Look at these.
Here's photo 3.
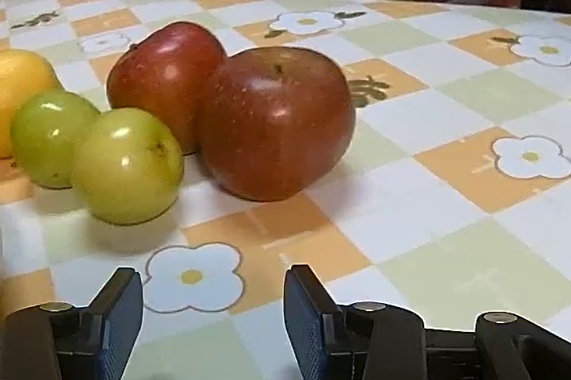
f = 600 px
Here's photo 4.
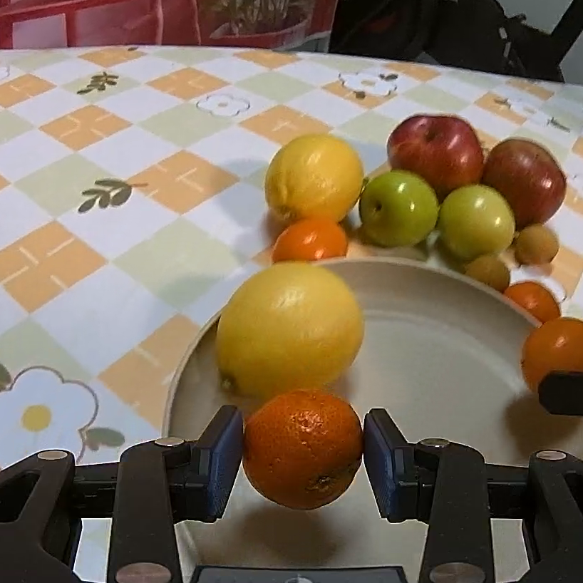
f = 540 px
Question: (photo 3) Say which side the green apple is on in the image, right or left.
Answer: left

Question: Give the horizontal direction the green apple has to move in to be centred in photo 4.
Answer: left

